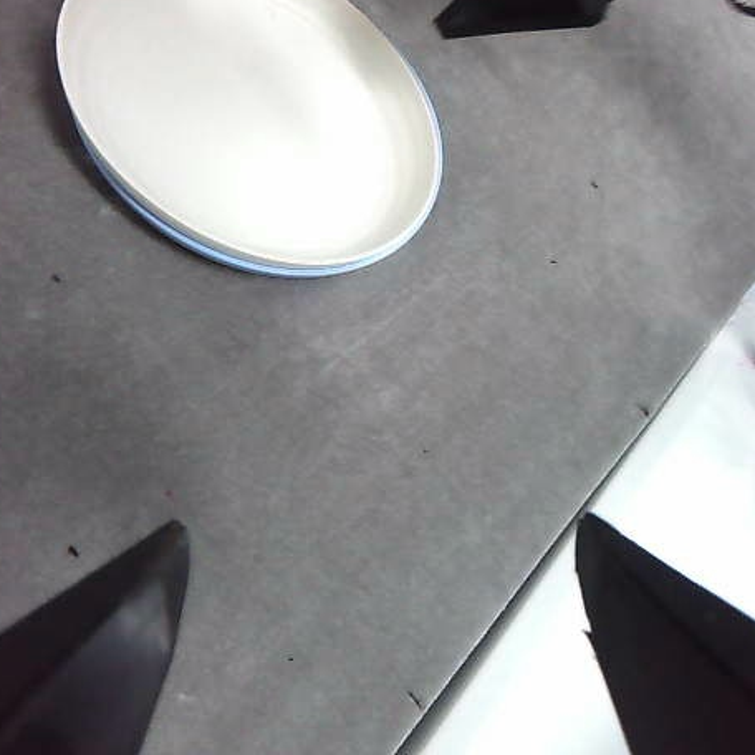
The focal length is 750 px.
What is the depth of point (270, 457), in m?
0.35
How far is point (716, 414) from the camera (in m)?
0.47
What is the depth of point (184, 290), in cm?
36.4
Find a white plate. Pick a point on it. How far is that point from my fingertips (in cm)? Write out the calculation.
Where the fingertips would meet: pixel (390, 539), depth ≈ 12.3 cm
White plate: pixel (234, 91), depth ≈ 41.9 cm
Forward = object depth - fingertip depth = 41.9 - 12.3 = 29.6 cm
Right of the fingertips ≈ -8.5 cm
Down from the fingertips ≈ -17.8 cm
Total distance = sqrt(forward^2 + right^2 + down^2) = sqrt(29.6^2 + (-8.5)^2 + (-17.8)^2) = 35.6 cm
